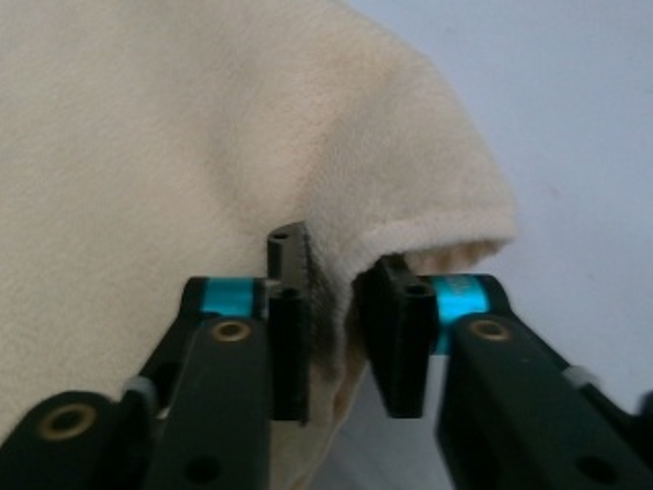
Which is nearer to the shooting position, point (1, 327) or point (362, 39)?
point (1, 327)

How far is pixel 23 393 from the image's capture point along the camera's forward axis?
8.6 centimetres

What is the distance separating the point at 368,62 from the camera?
0.375ft

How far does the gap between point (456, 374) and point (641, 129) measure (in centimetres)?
9.9

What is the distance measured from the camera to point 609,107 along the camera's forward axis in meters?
0.128

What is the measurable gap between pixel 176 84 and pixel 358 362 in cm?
9.3

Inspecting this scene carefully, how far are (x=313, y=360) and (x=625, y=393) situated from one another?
0.066 metres

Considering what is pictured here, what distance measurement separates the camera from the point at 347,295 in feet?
0.296

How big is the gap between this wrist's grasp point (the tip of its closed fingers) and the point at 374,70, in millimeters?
53

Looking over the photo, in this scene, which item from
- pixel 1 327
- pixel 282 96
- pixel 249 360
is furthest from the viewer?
pixel 282 96

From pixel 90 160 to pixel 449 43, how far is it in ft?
0.366

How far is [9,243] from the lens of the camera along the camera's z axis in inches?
3.98

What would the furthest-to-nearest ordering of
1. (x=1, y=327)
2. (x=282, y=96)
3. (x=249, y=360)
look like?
1. (x=282, y=96)
2. (x=1, y=327)
3. (x=249, y=360)

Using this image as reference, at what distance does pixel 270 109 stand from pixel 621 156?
0.300 feet

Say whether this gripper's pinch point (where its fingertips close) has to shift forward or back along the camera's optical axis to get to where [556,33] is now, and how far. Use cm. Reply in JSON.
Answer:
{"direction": "forward", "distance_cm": 2.7}

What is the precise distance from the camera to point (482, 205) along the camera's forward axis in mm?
95

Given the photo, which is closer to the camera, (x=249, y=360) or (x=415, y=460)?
(x=249, y=360)

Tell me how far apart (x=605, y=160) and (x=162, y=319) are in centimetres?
11.7

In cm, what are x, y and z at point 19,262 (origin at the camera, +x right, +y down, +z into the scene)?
(-7.3, 0.4, 9.8)

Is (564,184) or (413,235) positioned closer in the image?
(413,235)

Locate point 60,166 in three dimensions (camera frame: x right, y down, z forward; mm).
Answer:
(-72, -21, 114)

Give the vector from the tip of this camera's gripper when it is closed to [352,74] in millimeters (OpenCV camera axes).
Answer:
(8, -50, 1)

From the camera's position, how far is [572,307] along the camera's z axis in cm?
10.6

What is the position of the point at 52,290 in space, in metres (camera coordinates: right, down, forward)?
(-0.062, 0.010, 0.094)

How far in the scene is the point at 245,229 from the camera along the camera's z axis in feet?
0.326

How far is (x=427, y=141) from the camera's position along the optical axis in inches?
3.94

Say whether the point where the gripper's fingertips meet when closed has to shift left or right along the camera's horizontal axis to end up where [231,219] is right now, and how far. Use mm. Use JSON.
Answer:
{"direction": "left", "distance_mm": 20}
